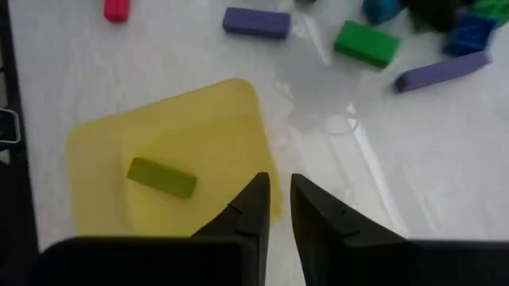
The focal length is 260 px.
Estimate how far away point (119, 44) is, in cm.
33.0
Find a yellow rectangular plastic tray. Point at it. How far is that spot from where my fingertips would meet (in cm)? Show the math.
Where the fingertips would meet: at (279, 188), depth ≈ 10.9 cm
Yellow rectangular plastic tray: at (196, 131), depth ≈ 29.6 cm
Forward = object depth − fingertip depth = 29.6 − 10.9 = 18.7 cm
Right of the fingertips ≈ -7.6 cm
Down from the fingertips ≈ -3.3 cm
Total distance = √(forward² + right² + down²) = √(18.7² + (-7.6)² + (-3.3)²) = 20.5 cm
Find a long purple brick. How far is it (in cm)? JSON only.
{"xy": [419, 78], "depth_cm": 24.9}
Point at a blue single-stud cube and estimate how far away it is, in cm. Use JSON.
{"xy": [469, 40], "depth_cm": 25.0}
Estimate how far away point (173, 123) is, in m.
0.301
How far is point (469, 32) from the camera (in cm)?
25.2
